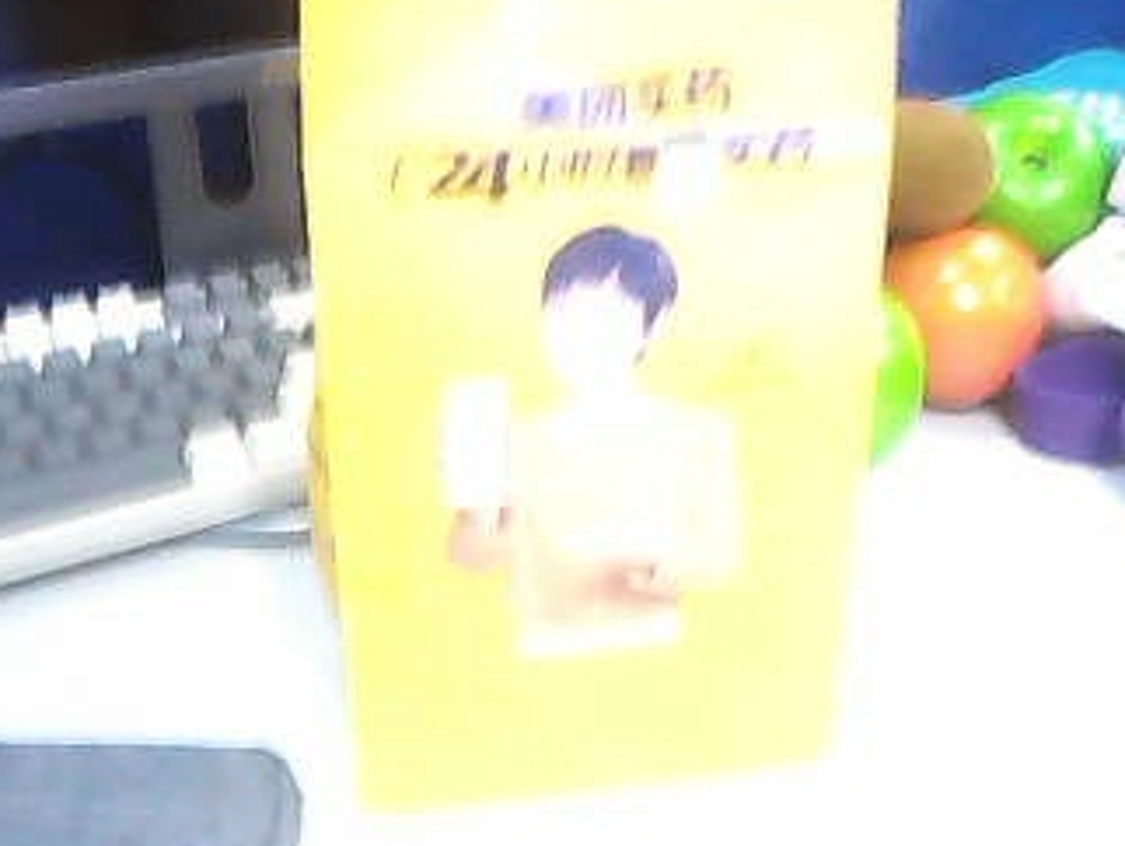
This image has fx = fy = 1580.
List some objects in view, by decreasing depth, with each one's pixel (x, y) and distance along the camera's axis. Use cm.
green apple: [1053, 166]; 68.7 cm
brown kiwi fruit: [941, 155]; 65.8 cm
green apple: [903, 351]; 62.2 cm

